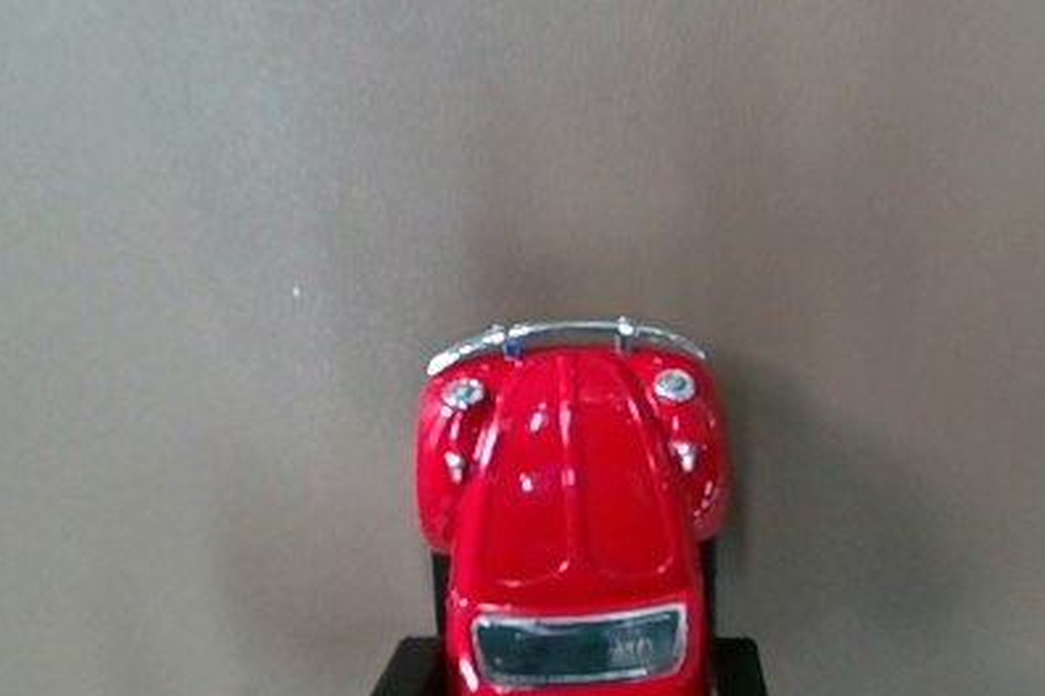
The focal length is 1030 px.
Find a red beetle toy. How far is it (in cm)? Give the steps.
Pixel: (573, 460)
Endpoints: (444, 623), (708, 623)
Size in the image = 708 - 444 = 264 px
Actual size ≈ 3.5 cm
Depth = focal length · actual size / size in the image = 1030 · 3.5 / 264 = 13.7 cm
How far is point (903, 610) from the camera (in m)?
0.174
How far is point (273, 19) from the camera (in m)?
0.154
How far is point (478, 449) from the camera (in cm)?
14.2
